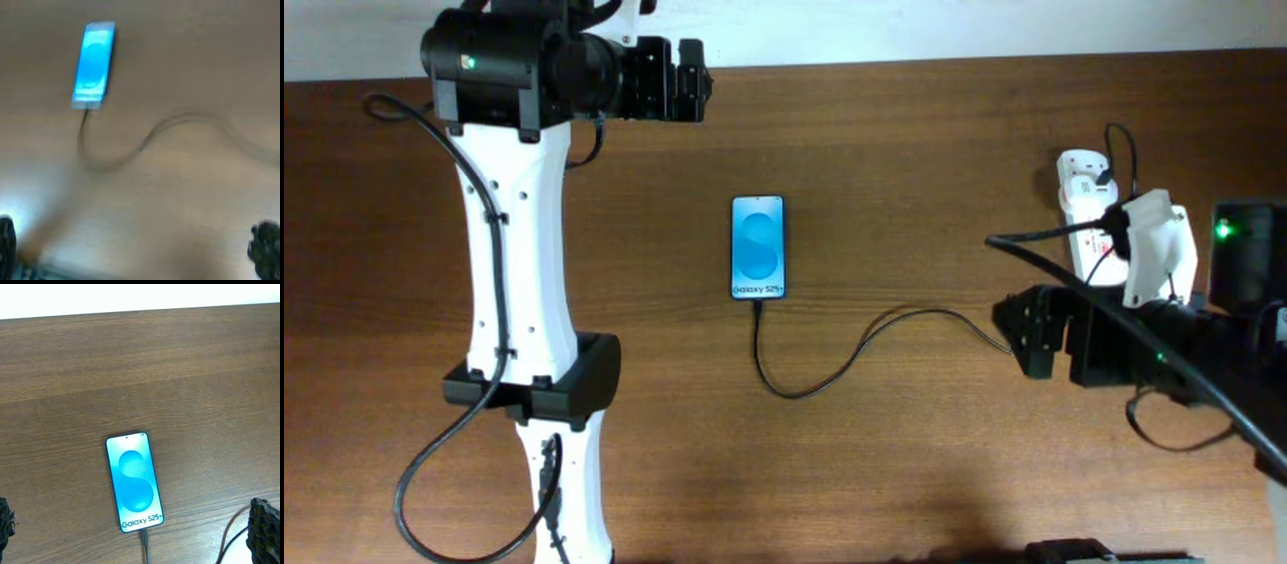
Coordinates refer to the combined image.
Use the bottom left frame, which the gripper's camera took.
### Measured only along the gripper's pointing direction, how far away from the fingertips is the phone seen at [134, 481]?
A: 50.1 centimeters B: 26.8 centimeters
B

